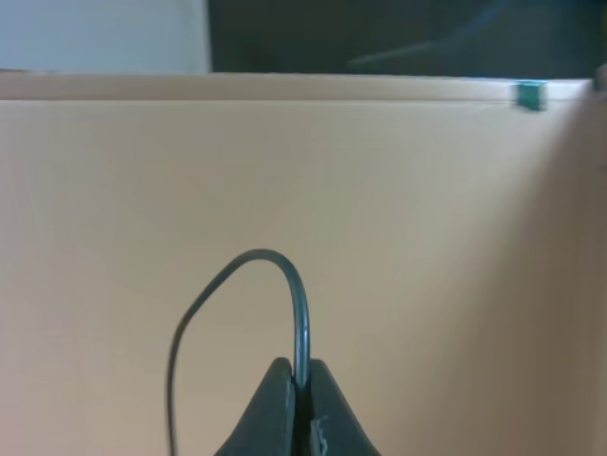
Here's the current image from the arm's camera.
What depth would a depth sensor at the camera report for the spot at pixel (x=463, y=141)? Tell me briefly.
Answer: About 606 mm.
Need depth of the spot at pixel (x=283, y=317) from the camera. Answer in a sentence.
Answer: It's about 566 mm away.
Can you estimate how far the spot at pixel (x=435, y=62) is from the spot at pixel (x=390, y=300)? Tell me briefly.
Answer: Best guess: 2464 mm.
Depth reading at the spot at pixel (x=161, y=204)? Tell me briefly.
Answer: Depth: 528 mm.
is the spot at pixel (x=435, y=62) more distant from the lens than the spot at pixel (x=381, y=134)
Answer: yep
